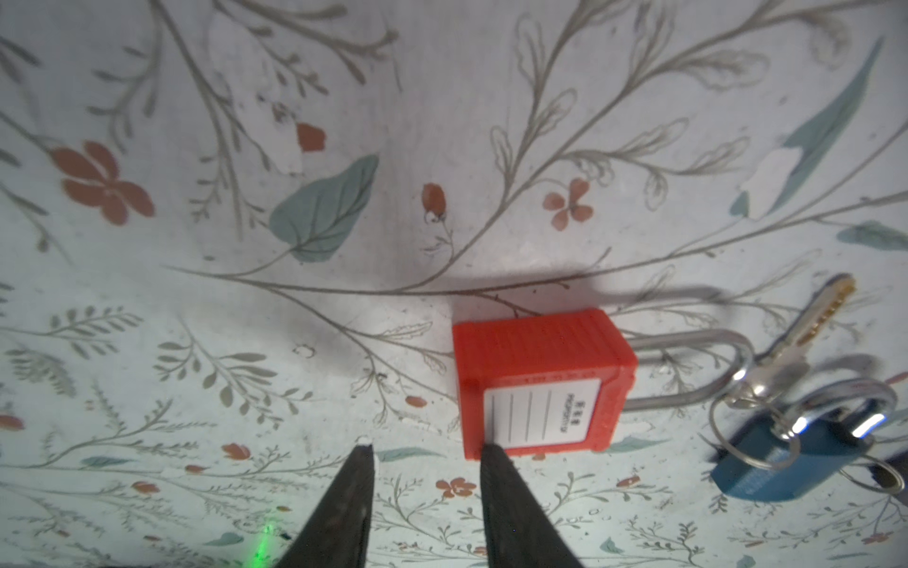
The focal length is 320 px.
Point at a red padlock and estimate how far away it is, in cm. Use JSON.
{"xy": [546, 369], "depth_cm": 8.0}
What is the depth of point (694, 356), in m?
0.106
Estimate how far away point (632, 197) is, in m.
0.077
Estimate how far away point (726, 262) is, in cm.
8.7
